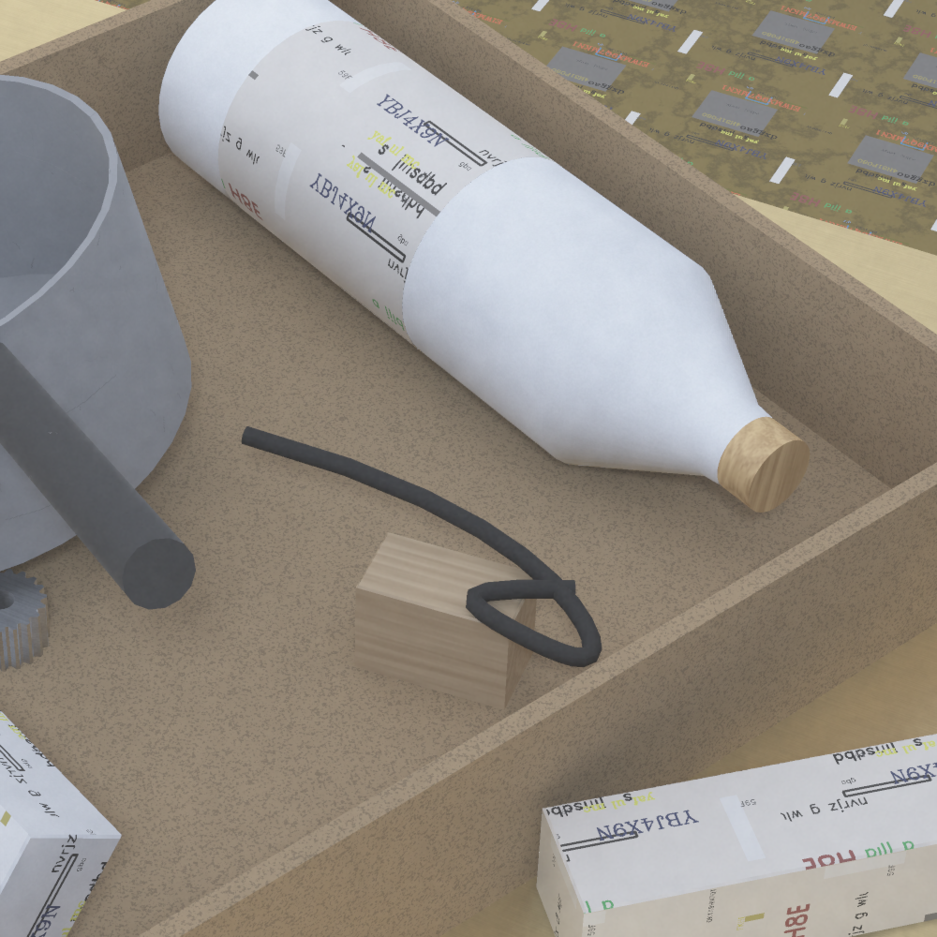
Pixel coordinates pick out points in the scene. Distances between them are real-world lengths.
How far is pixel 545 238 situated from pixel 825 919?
0.276 metres

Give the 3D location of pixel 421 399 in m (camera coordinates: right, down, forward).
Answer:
(-0.018, -0.026, 1.153)

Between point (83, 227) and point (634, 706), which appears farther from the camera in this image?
point (83, 227)

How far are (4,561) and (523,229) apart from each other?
22.3 cm

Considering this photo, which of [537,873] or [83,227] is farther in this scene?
[83,227]

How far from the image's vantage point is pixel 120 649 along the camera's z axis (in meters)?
1.048

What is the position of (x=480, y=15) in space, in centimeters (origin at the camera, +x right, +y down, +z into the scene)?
(1.2, -45.5, 303.0)

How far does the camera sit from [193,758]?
1011 millimetres

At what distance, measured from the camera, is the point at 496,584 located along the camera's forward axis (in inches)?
39.84

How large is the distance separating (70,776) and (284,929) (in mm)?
136

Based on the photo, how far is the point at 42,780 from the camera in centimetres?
90.6

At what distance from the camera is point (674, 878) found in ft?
3.056

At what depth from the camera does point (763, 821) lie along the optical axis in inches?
37.41

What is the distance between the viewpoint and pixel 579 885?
0.928 meters

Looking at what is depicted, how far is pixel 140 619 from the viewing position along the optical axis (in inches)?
41.72

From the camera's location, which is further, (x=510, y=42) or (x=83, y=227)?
(x=510, y=42)

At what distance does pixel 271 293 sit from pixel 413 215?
10.3cm
